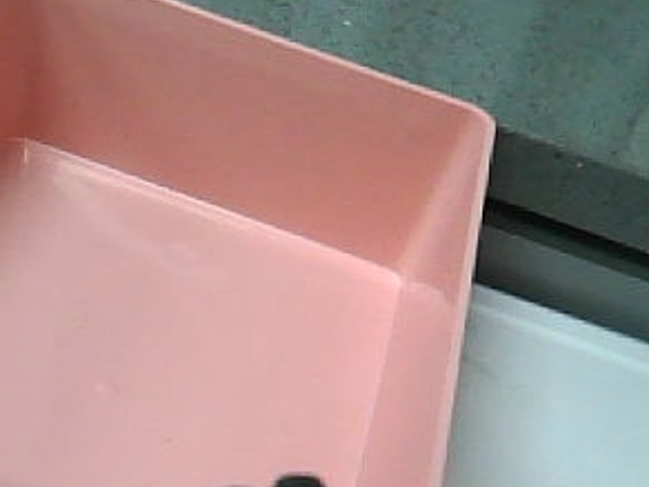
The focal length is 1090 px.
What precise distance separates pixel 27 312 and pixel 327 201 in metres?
0.16

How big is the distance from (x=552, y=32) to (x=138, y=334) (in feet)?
1.02

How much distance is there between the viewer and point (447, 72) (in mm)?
558

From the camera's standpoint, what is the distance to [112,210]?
21.13 inches

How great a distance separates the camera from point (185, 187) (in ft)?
1.84

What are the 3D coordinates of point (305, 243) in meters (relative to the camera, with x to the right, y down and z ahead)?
(-0.010, 0.000, 0.563)

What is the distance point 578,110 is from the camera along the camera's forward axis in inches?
22.32

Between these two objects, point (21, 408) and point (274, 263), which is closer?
point (21, 408)

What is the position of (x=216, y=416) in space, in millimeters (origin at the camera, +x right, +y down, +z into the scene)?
(-45, 72, 452)

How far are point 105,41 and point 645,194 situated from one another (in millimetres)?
269

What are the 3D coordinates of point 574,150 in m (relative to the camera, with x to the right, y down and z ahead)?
(0.119, -0.044, 0.533)

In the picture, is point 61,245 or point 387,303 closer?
point 61,245

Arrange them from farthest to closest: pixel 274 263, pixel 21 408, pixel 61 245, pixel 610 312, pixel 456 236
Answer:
pixel 610 312, pixel 274 263, pixel 61 245, pixel 456 236, pixel 21 408

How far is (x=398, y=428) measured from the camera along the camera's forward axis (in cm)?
41.3

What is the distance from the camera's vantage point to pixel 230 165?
21.60 inches

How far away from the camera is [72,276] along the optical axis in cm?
49.1

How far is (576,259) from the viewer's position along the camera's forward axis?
0.57 m

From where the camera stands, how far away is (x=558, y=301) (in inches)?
23.29

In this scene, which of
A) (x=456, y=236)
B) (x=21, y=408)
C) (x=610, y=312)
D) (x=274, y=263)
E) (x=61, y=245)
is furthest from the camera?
(x=610, y=312)

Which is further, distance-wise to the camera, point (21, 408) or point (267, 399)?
point (267, 399)

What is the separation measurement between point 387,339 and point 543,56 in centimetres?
19.1

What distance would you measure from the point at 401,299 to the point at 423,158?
0.07 meters

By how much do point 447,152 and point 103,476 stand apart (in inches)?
8.90
